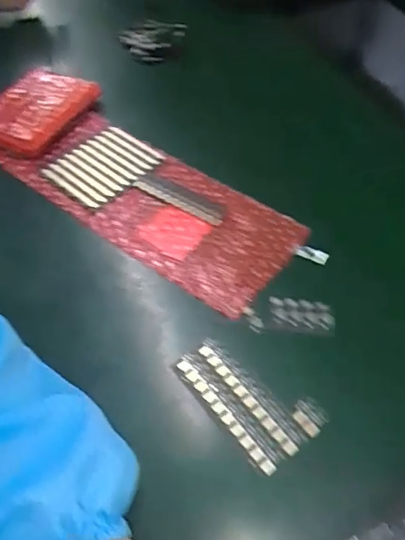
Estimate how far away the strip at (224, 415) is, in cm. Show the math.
Opposite edges: (181, 357), (276, 471)
True span: about 10.2 cm
Span in the image = sqrt((276 - 181)^2 + (471 - 357)^2) = 148 px
Focal length: about 480 px
Depth = focal length * true span / span in the image = 480 * 10.2 / 148 = 33.1 cm
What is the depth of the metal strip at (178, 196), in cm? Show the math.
Opposite edges: (139, 178), (223, 217)
True span: about 8.9 cm
Span in the image = sqrt((223 - 139)^2 + (217 - 178)^2) = 93 px
Depth = focal length * true span / span in the image = 480 * 8.9 / 93 = 45.9 cm
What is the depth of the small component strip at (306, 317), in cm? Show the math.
Opposite edges: (269, 312), (335, 319)
True span: about 5.1 cm
Span in the image = sqrt((335 - 269)^2 + (319 - 312)^2) = 66 px
Depth = focal length * true span / span in the image = 480 * 5.1 / 66 = 37.1 cm
